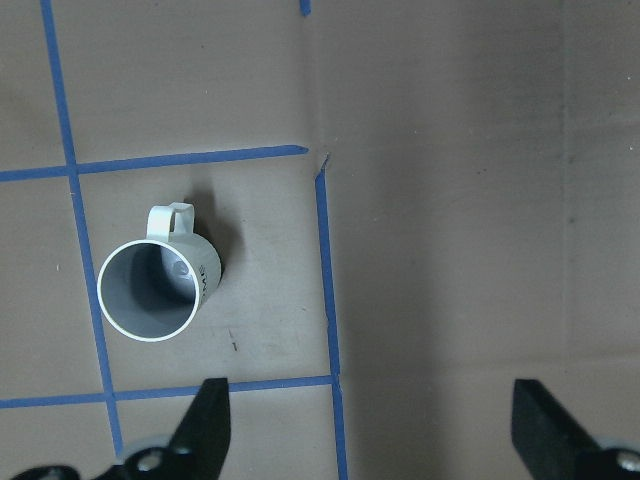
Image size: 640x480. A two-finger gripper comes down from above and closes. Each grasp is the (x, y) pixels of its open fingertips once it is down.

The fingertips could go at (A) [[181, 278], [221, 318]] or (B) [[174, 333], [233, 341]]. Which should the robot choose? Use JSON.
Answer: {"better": "A", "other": "finger_hits_object"}

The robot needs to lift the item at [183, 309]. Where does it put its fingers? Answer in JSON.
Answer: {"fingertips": [[131, 231], [218, 290]]}

